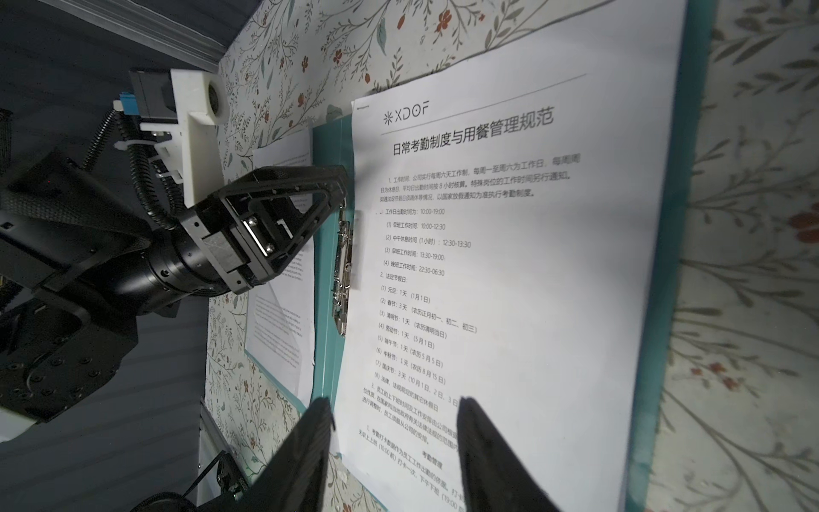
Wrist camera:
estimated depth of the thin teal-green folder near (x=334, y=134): 0.300 m
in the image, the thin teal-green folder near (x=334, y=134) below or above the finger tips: above
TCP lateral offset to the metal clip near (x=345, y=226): 0.043 m to the left
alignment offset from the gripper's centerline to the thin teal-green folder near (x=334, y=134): 0.059 m to the left; 0.053 m up
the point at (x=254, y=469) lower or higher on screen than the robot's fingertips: lower
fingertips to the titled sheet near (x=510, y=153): 0.141 m
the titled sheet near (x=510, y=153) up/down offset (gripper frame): 0.059 m up
